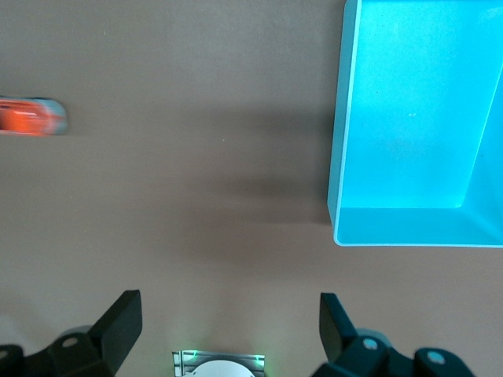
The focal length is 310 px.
Prompt: How far past the fingertips, in the pointing direction, is the blue box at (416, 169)?
Response: 319 millimeters

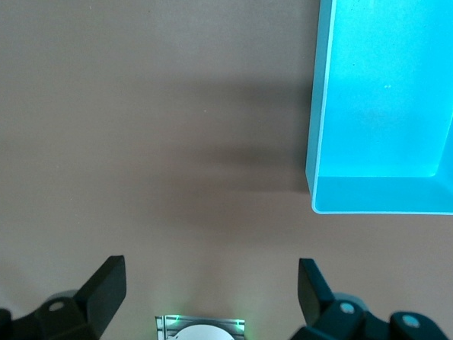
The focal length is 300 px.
Prompt: How far past the fingertips, in the pointing direction, is the blue box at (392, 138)?
Response: 319 millimeters

